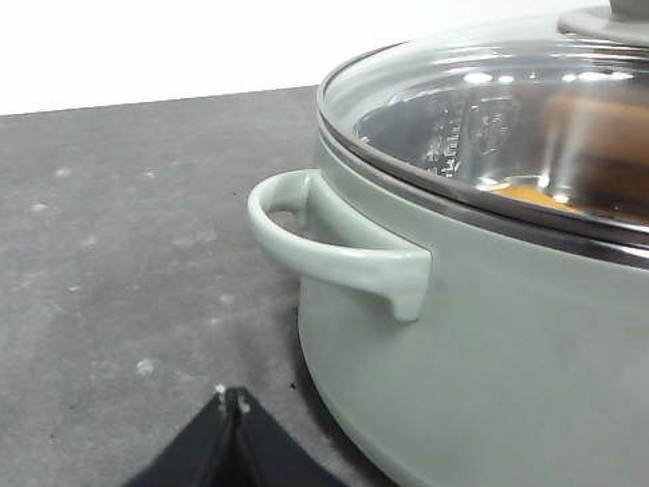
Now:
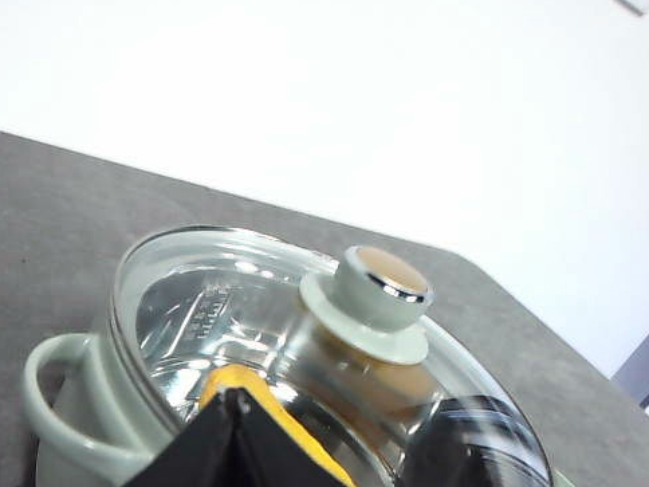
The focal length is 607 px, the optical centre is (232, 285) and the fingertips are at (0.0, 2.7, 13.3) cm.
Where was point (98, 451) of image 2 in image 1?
[358, 258]
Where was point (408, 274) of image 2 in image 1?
out of view
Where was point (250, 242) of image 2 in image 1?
[468, 41]
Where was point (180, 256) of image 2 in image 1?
[394, 85]
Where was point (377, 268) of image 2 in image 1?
out of view
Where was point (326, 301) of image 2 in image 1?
[610, 23]
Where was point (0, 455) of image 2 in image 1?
[266, 358]
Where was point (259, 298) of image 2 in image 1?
[504, 114]
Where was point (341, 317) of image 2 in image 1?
[638, 27]
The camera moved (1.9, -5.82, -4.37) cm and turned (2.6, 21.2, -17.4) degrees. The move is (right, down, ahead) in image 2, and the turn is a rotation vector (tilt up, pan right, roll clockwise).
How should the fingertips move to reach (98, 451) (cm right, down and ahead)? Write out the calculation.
Match in image 1: (358, 258)
Lens distortion: small
Corrected for the turn = (358, 258) rotated by (-2.6, -21.2, 17.4) degrees = (132, 290)
Disparity in y = 290 − 451 = -161 px
Pixels from centre = 290 − 285 = 5 px
Depth = (focal length × move down − pixels from centre × move ahead) ÷ disparity = (607 × (-5.82) − 5 × (-4.37)) ÷ (-161) = (-3532.74 − (-21.85)) ÷ (-161) = -3510.89 ÷ (-161) = 21.8 cm
Right of the camera = (x − centre x) × depth ÷ focal length = (98 − 232) × 21.8 ÷ 607 = -4.8 cm
Down from the camera = (y − centre y) × depth ÷ focal length = (451 − 285) × 21.8 ÷ 607 = 6.0 cm
Offset = (right, down, depth) − fingertips = (-4.8, 6.0, 21.8) − (0.0, 2.7, 13.3) = (-4.8, 3.3, 8.5) cm
Would closing now pinch that exact spot? no
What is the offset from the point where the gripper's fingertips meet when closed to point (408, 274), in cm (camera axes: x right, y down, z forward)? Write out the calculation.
Match in image 1: out of view, so can't triangulate
Depth ≈ 29.0 cm
Right of the camera = (x − centre x) × depth ÷ focal length = (408 − 232) × 29.0 ÷ 607 = 8.4 cm
Down from the camera = (y − centre y) × depth ÷ focal length = (274 − 285) × 29.0 ÷ 607 = -0.5 cm
Offset = (right, down, depth) − fingertips = (8.4, -0.5, 29.0) − (0.0, 2.7, 13.3) = (8.4, -3.2, 15.7) cm
Would closing now pinch that exact spot? no
